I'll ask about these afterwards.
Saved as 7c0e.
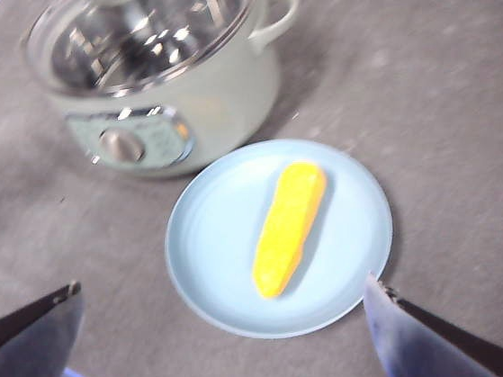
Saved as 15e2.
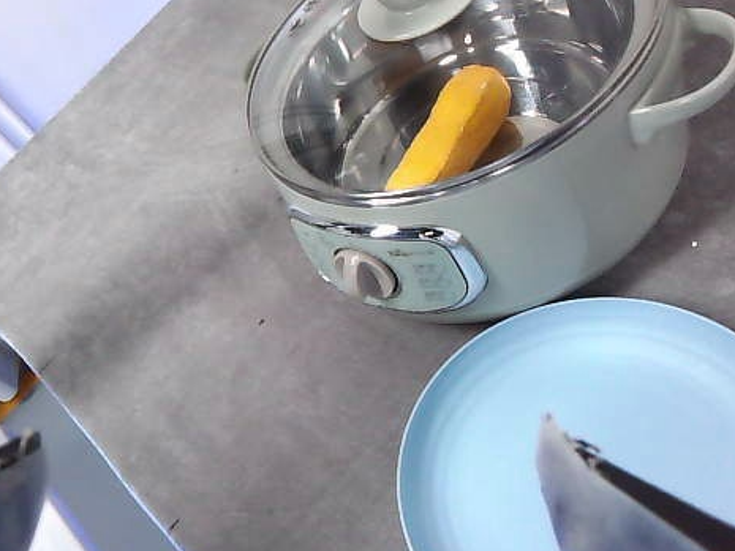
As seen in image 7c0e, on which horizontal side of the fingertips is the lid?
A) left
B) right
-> A) left
